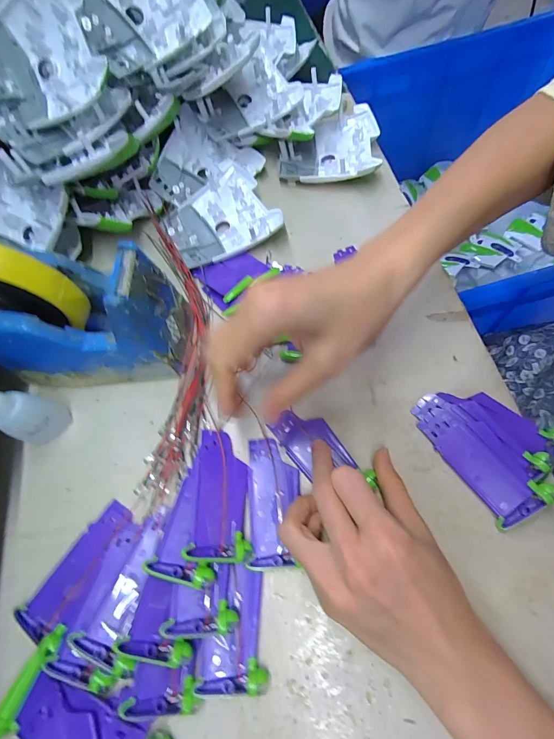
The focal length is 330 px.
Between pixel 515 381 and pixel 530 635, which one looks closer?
pixel 530 635

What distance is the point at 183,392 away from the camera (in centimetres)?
27.8

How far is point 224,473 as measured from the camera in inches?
9.54

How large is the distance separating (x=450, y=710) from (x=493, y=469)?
139 mm

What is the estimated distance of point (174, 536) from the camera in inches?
8.61

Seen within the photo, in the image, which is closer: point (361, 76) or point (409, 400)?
point (409, 400)

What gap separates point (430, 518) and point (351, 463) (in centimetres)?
6.5

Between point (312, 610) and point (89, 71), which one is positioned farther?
point (89, 71)

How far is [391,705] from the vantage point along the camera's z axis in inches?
7.11

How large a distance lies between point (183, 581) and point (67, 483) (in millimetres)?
128

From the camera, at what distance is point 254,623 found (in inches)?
8.07

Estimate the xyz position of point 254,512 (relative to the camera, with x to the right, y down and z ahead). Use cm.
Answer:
(-1.5, 10.6, 23.3)

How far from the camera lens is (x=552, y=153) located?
222 mm

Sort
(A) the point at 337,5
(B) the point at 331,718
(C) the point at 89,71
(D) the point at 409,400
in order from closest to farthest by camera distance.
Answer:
(B) the point at 331,718 < (D) the point at 409,400 < (C) the point at 89,71 < (A) the point at 337,5

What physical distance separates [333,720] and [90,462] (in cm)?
23.9

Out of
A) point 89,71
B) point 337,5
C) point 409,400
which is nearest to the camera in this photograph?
point 409,400

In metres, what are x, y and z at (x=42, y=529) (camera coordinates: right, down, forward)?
(-0.174, 0.122, 0.247)

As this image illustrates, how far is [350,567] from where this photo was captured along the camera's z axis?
0.544ft

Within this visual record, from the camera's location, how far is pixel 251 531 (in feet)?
0.742

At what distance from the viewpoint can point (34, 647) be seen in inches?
8.21

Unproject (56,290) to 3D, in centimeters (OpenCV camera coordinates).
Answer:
(-15.1, -5.1, 23.8)

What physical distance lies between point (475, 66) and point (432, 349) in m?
0.619

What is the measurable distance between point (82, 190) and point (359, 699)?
46.6cm
